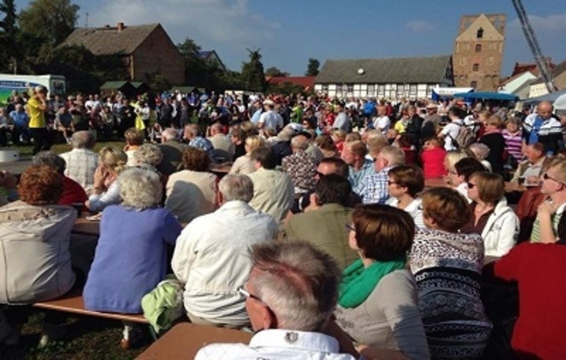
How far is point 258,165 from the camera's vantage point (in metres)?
5.55

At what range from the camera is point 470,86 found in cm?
7819

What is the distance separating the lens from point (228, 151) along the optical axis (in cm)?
896

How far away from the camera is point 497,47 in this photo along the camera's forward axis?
77.5 meters

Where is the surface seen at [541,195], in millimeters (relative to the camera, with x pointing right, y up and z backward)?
(2594, -157, -4895)

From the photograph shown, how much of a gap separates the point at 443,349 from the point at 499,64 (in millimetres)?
84261

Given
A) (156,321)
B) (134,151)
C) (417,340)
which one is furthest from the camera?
(134,151)

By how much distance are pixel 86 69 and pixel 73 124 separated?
32.7 metres

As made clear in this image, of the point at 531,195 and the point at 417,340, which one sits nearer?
the point at 417,340

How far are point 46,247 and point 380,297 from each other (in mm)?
2547

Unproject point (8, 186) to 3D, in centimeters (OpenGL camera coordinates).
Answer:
(-278, -6, -494)

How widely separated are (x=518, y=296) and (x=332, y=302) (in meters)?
2.01

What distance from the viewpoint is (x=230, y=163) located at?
8.60 metres

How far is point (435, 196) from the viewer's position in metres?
3.04

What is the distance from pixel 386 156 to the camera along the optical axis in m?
5.58

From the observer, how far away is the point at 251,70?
5453 centimetres

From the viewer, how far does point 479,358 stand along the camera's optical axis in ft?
8.78

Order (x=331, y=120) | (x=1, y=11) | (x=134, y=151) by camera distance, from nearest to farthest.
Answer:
(x=134, y=151) < (x=331, y=120) < (x=1, y=11)

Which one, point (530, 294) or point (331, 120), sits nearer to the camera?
point (530, 294)

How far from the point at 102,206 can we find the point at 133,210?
150 centimetres

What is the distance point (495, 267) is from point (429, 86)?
72894mm

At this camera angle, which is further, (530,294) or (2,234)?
(2,234)

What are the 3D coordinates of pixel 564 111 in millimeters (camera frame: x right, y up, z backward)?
(8905, 2173, -15438)
